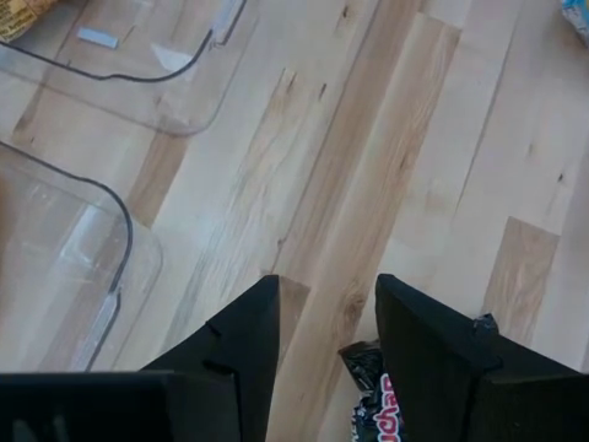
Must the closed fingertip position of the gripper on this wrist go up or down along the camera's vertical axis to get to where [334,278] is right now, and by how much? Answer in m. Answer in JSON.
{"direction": "down", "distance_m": 0.024}

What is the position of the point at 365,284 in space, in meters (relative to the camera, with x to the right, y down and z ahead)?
(0.055, 0.049, 0.308)

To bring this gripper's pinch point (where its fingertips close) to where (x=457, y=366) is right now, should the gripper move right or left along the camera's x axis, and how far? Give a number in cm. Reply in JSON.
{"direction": "right", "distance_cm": 1.7}

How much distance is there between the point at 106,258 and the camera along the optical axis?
0.974 feet

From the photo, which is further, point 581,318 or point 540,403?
point 581,318

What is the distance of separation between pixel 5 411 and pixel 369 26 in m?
0.38

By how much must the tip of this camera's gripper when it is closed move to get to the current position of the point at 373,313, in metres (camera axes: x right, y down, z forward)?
(0.052, 0.051, 0.196)

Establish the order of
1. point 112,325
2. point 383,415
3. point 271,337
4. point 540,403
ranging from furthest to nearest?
point 112,325 > point 383,415 > point 271,337 > point 540,403

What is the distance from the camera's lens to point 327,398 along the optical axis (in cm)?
29.1

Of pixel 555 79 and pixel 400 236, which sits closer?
pixel 400 236

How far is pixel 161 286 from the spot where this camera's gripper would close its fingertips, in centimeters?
21.8

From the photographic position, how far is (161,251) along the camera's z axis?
0.30 meters

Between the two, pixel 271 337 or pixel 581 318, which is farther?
pixel 581 318

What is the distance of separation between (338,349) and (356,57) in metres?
0.24

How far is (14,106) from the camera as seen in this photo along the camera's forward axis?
0.31 meters

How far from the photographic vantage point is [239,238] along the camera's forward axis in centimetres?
30.7

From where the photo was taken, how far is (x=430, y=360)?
0.239 feet

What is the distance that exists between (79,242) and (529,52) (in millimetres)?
413

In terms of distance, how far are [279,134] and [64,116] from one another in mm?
172

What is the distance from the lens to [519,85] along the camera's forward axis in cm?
34.9

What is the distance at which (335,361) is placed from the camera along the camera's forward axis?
29.6cm

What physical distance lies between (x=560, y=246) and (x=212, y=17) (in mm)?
348

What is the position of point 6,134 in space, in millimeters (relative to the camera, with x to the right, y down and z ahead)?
(-227, -68, 308)

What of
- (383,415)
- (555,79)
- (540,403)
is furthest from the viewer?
(555,79)

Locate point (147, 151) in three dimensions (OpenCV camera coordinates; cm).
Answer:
(-11.7, -5.5, 31.4)

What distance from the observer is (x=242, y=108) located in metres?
0.33

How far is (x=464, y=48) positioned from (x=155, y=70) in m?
0.27
